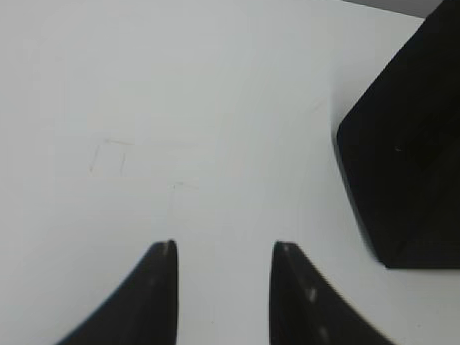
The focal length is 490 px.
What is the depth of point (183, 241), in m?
0.420
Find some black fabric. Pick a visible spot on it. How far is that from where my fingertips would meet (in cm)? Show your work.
Where the fingertips would meet: pixel (227, 279), depth ≈ 12.0 cm
Black fabric: pixel (429, 141), depth ≈ 38.2 cm
Forward = object depth - fingertip depth = 38.2 - 12.0 = 26.2 cm
Right of the fingertips ≈ 16.1 cm
Down from the fingertips ≈ -3.7 cm
Total distance = √(forward² + right² + down²) = √(26.2² + 16.1² + (-3.7)²) = 31.0 cm
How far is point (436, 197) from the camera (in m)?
0.370
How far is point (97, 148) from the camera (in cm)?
47.6
